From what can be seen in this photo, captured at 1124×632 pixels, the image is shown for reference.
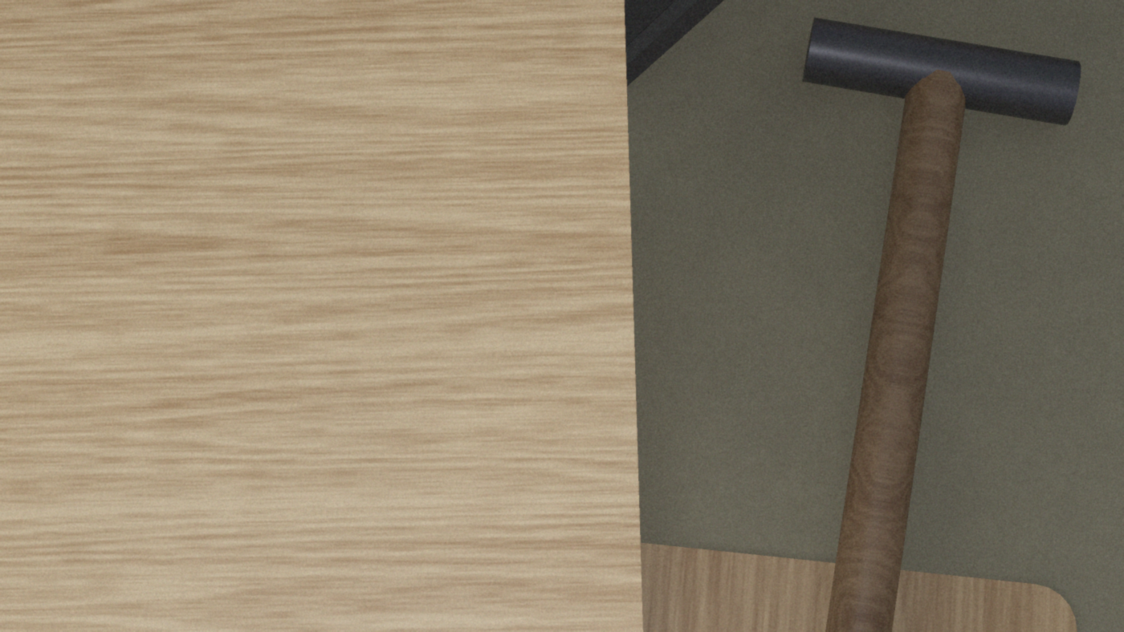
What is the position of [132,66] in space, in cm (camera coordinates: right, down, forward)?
(-10.2, -5.9, 45.8)

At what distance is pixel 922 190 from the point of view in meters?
0.773

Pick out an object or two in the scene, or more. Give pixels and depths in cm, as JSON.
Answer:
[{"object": "hammer", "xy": [912, 267], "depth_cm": 76.3}]

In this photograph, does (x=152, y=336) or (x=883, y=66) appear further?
(x=883, y=66)

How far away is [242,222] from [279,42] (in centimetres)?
4.6

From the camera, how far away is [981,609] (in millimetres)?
750

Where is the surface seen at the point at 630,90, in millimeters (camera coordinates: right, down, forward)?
(29, -96, 816)

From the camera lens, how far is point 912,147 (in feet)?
2.560

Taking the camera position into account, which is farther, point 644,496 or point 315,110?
point 644,496

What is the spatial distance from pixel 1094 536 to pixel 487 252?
0.402 metres

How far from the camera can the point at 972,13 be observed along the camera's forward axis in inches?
32.42

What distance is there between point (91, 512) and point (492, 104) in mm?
131

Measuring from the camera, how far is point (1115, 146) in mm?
805

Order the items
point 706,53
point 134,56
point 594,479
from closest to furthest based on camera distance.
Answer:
point 594,479, point 134,56, point 706,53

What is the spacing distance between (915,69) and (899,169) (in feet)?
0.140

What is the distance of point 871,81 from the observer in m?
0.793

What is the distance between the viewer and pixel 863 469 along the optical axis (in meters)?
0.744

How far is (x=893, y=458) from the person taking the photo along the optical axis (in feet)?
2.434
